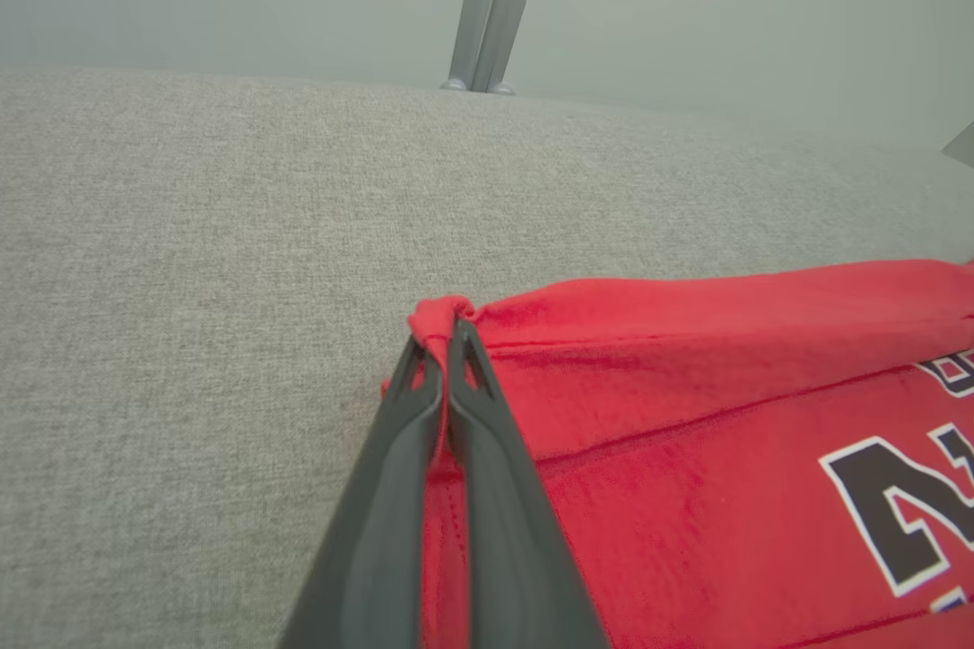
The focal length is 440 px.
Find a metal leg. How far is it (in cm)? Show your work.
Position in the image: (486, 45)
Opposite edges: (456, 39), (512, 49)
Size in the image = sqrt((512 - 456)**2 + (49 - 39)**2) = 57 px
Real size ~ 7.3 cm
Distance = focal length * real size / size in the image = 440 * 7.3 / 57 = 56.4 cm
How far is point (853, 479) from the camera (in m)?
0.143
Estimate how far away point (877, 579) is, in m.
0.124
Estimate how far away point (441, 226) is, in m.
0.185
